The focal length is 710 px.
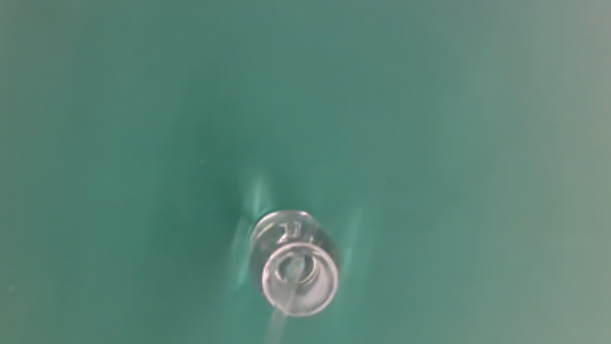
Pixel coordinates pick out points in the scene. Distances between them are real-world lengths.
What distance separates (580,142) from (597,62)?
0.045 metres

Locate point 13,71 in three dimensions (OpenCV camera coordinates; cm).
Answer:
(-16.2, -5.6, 38.8)

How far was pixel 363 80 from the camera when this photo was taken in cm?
40.6

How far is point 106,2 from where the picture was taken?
1.275 feet

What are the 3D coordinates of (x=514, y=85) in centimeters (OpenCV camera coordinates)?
(11.7, -4.8, 41.4)

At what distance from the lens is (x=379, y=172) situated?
1.355 ft

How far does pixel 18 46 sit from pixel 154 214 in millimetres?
120

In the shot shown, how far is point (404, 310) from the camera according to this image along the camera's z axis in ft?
1.391

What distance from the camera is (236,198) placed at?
407 mm

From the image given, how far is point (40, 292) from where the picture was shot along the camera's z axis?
402 mm

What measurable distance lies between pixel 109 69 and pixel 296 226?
0.137m

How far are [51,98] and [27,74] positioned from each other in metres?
0.018

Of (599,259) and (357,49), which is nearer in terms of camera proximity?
(357,49)

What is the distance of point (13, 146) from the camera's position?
39.2cm

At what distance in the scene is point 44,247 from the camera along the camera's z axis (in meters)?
0.400

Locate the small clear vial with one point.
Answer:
(296, 269)

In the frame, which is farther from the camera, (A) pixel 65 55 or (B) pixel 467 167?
(B) pixel 467 167
